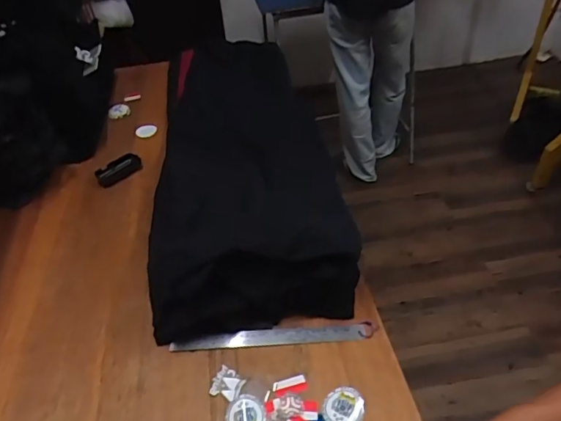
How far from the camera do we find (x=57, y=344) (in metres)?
0.82

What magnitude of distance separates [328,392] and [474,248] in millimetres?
1440

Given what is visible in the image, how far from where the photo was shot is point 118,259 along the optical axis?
0.95 m

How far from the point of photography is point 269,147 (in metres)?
1.15

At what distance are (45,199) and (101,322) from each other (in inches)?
15.56

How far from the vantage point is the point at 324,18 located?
6.192 ft

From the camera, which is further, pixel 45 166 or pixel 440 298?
pixel 440 298

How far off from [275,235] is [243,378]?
0.23 metres

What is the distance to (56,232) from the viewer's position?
3.271 ft

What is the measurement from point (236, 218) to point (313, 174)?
41.1 cm

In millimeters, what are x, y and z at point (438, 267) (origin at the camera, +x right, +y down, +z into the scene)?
(624, 224, 1926)

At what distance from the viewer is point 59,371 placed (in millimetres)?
791

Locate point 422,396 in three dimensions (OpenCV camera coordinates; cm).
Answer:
(44.6, 58.5, 153.9)

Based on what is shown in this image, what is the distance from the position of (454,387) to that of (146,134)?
1215 millimetres

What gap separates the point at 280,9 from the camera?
1818mm

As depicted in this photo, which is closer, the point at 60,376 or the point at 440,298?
the point at 60,376

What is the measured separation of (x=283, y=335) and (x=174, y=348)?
183 mm

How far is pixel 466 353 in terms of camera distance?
1658 mm

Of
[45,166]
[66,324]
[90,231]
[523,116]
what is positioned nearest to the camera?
[66,324]

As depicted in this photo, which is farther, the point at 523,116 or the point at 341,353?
the point at 523,116

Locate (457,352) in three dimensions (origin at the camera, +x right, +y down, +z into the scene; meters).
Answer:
(0.604, 0.483, 1.663)

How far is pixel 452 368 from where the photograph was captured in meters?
1.62

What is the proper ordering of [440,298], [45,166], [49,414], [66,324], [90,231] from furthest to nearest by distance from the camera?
[440,298] > [45,166] > [90,231] > [66,324] > [49,414]
